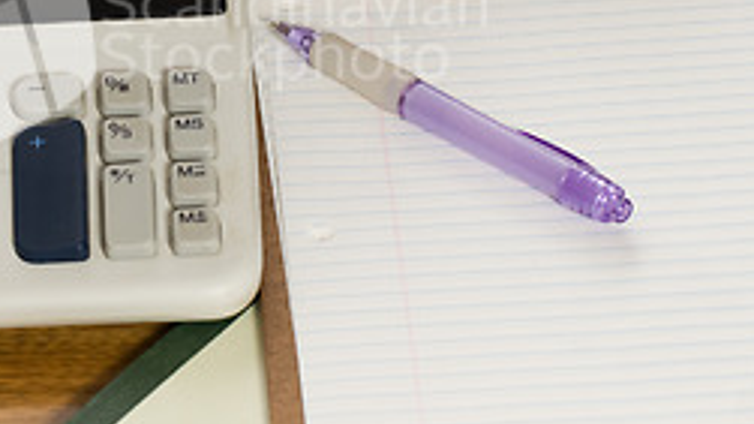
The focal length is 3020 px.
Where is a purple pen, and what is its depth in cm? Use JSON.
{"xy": [464, 124], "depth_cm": 89.4}
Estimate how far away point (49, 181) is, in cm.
86.5
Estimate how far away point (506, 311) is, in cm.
85.6
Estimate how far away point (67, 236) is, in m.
0.858
